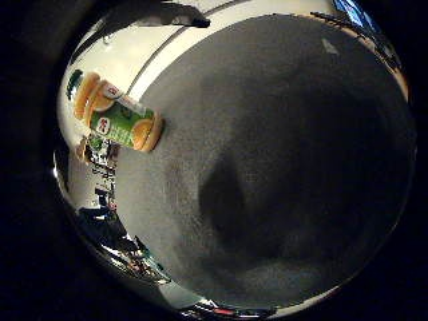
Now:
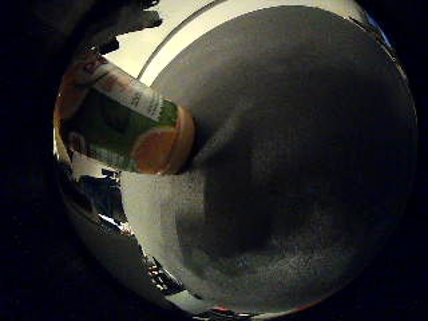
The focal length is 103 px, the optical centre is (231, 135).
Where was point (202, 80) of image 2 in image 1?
[166, 100]
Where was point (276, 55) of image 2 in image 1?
[197, 80]
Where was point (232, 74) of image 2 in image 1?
[177, 96]
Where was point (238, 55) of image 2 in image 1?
[184, 82]
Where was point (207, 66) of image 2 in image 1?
[170, 90]
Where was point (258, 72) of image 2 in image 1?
[186, 93]
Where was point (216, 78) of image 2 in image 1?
[171, 99]
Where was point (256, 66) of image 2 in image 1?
[187, 89]
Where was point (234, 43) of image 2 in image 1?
[187, 71]
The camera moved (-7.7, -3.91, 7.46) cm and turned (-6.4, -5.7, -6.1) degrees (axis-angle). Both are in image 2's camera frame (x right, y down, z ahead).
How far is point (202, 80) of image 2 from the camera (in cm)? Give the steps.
Same point in image 1: (166, 100)
Lens distortion: too large to triangulate
Depth: about 12.7 cm
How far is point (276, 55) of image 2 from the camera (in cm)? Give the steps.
Same point in image 1: (197, 80)
Lens distortion: too large to triangulate
Depth: about 8.1 cm
